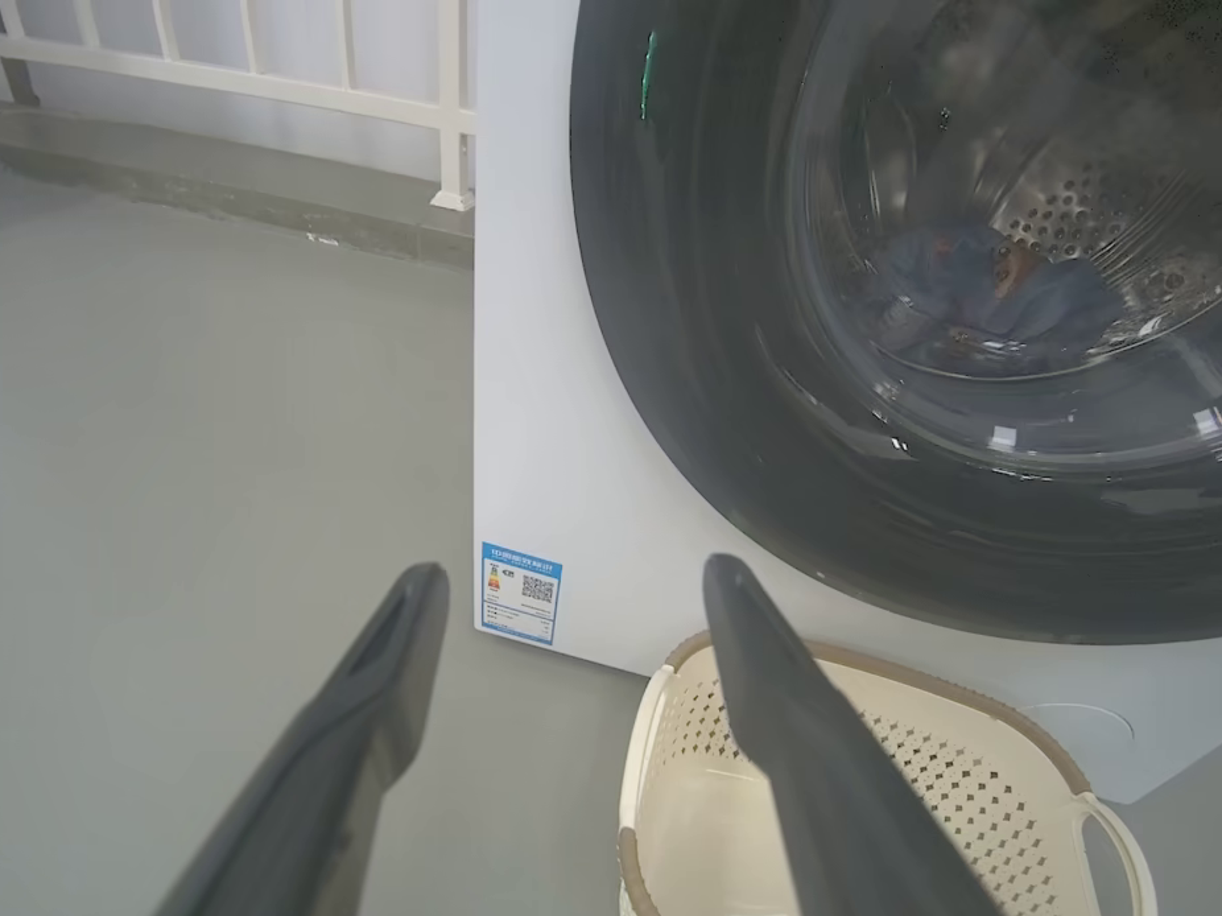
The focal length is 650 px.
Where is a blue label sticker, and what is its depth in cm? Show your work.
Pixel: (520, 578)
Opposite edges: (479, 587), (558, 600)
Size in pixels = sqrt((558 - 479)^2 + (600 - 587)^2) = 80 px
True size: about 6.6 cm
Depth = focal length * true size / size in pixels = 650 * 6.6 / 80 = 53.6 cm
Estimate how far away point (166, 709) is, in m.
0.486
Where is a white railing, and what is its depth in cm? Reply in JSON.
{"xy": [444, 114], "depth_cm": 97.8}
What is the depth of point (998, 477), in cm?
33.9
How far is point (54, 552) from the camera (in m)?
0.589
